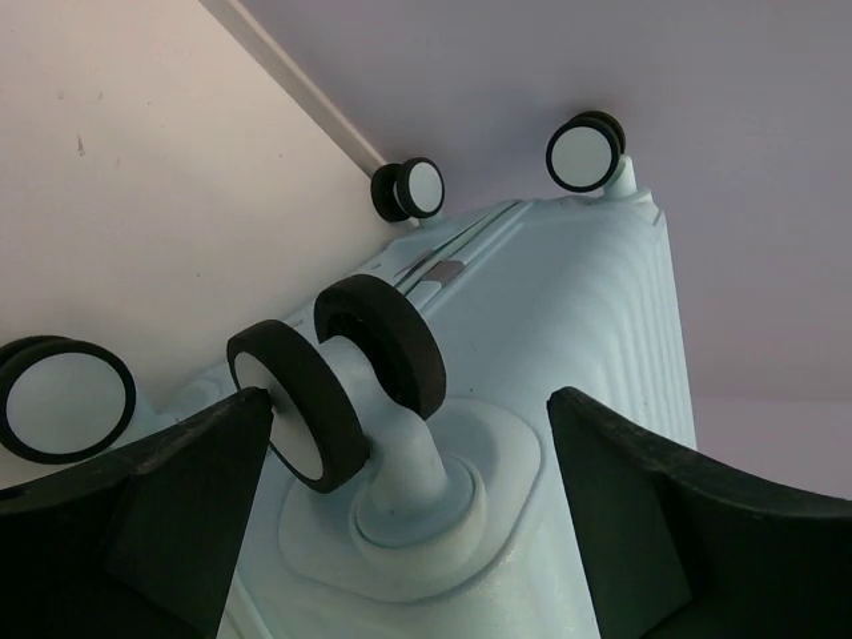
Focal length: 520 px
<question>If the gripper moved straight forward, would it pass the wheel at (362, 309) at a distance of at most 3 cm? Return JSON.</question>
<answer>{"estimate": true}</answer>
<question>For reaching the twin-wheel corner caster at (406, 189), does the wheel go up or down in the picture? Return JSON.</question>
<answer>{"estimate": "up"}</answer>
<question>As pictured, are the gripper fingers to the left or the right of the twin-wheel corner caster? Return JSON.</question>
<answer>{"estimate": "right"}</answer>
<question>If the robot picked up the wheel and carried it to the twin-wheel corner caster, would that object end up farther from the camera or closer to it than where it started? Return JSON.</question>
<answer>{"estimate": "farther"}</answer>
